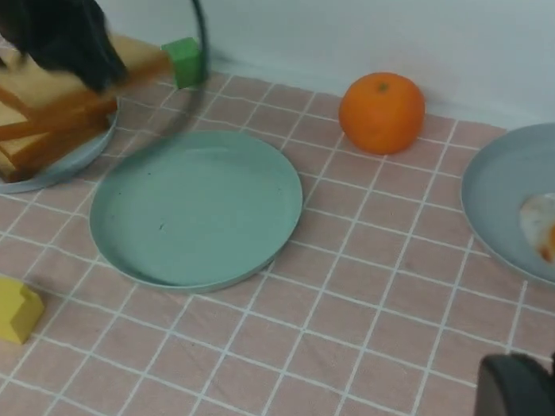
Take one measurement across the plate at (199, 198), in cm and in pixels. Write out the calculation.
True size: about 18.7 cm
Opposite edges: (99, 250), (297, 174)
Size in the image = sqrt((297 - 99)^2 + (250 - 174)^2) = 212 px
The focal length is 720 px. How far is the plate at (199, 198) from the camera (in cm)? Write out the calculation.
Depth = focal length * true size / size in the image = 720 * 18.7 / 212 = 63.5 cm
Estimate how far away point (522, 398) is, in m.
0.10
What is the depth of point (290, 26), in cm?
71.5
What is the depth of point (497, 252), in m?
0.58
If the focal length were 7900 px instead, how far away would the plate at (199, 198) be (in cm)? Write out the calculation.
Depth = focal length * true size / size in the image = 7900 * 18.7 / 212 = 696.8 cm
